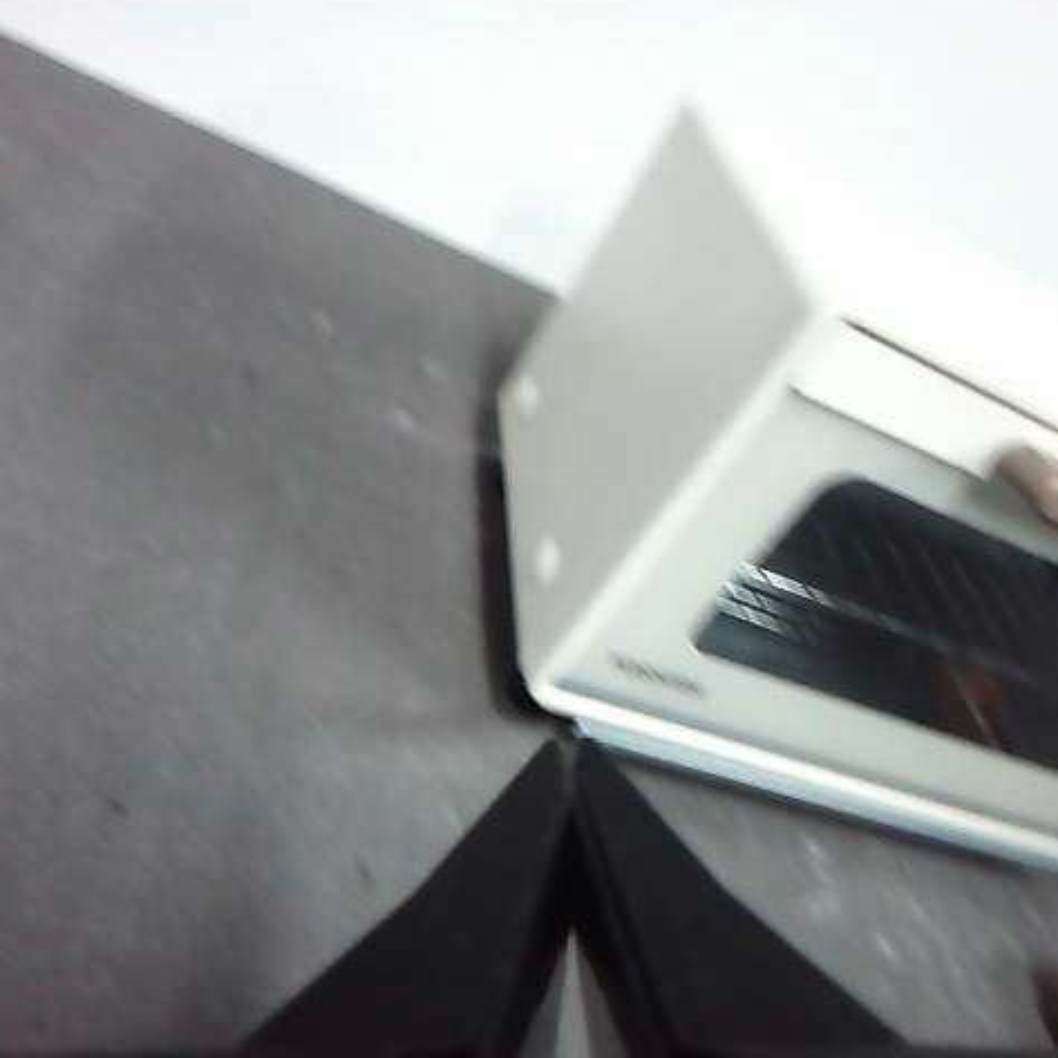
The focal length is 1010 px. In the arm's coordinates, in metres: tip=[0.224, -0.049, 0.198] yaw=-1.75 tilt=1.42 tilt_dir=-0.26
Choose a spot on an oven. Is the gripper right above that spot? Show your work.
Oven: at (781, 524)
Where the gripper would land: below the image
Gap right in the image ≈ 0.095 m
Gap up in the image ≈ 0.188 m
Image right, in the arm's axes = (cos(yaw), sin(yaw)) = (cos(-1.75), sin(-1.75)) = (-0.178, -0.984)
Image up, in the arm's axes = (-sin(yaw), cos(yaw)) = (0.984, -0.178)
Move = gap right · image right + gap up · image up = 0.095 · (-0.178, -0.984) + 0.188 · (0.984, -0.178) = (0.168, -0.127) m
Goal = tip + move = (0.224, -0.049) + (0.168, -0.127) = (0.392, -0.176) m
Distance to move = √(0.168² + (-0.127)²) = 0.211 m
Lined up (within 0.02 m)? 0.211 ≥ 0.02, so no
